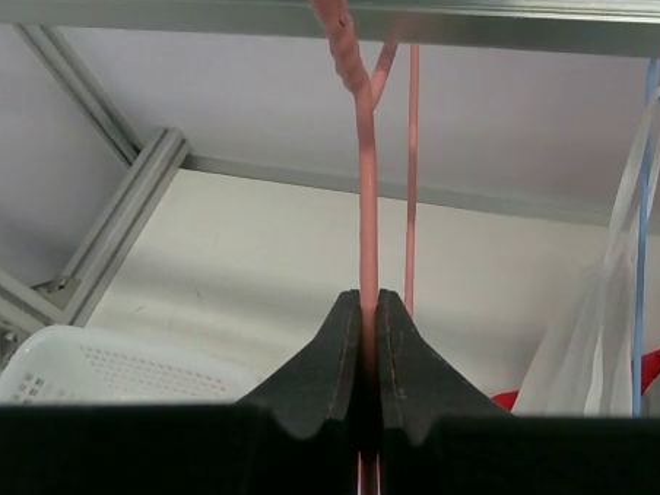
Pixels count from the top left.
> For this image, determine the depth of point (279, 186). A rough figure will do.
About 76 cm from the camera.
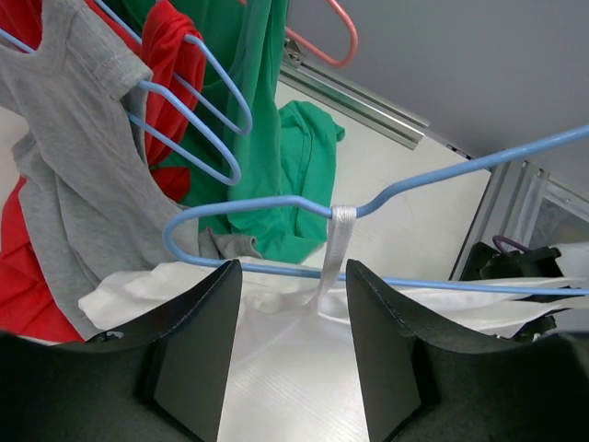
> For this image, determine the depth of point (494, 179). A rough figure will do.
About 61 cm from the camera.
